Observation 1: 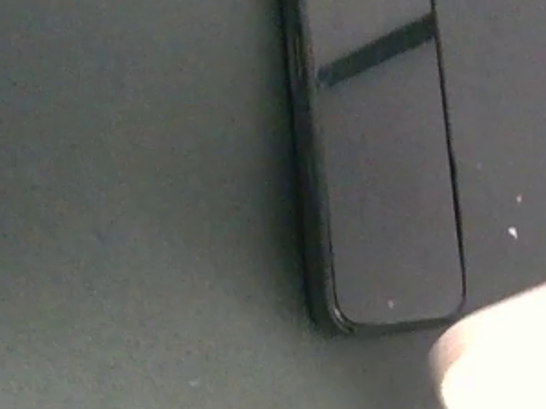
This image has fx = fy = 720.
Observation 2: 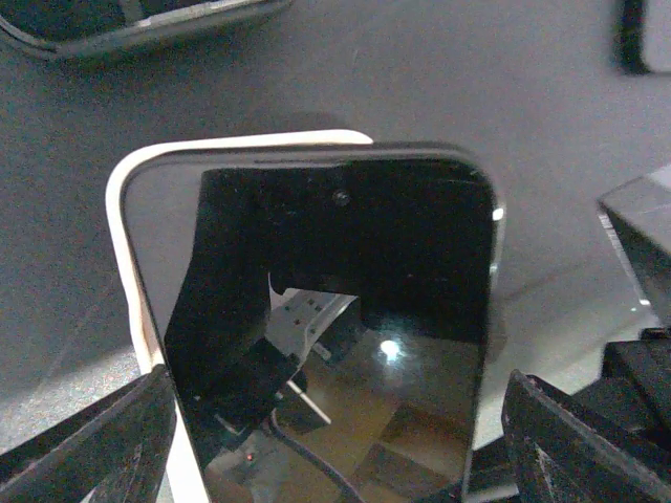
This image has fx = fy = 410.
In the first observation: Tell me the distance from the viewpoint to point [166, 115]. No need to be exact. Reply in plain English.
The estimated depth of point [166, 115] from the camera is 22 centimetres.
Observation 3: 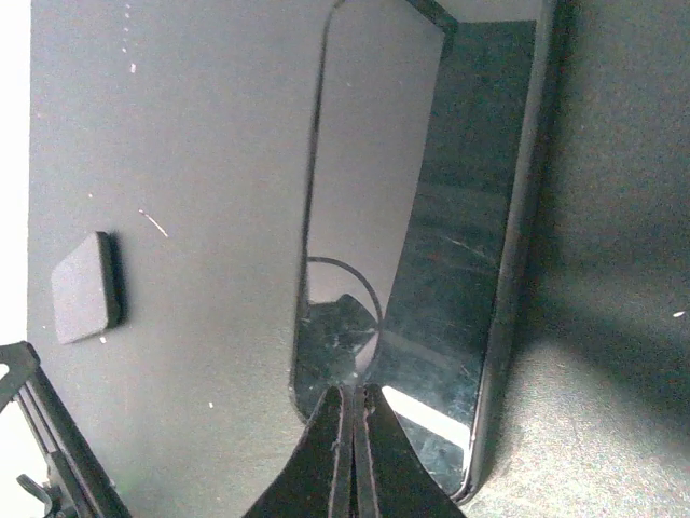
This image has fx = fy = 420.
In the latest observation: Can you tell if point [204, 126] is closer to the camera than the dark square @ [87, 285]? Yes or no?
yes
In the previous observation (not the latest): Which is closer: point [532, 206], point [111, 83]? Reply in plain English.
Of point [532, 206] and point [111, 83], nearest the camera position is point [111, 83].
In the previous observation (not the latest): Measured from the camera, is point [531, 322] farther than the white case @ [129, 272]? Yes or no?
yes
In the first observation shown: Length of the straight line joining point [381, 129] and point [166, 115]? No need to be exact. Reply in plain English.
Point [166, 115] lies at a distance from point [381, 129] of about 8 centimetres.
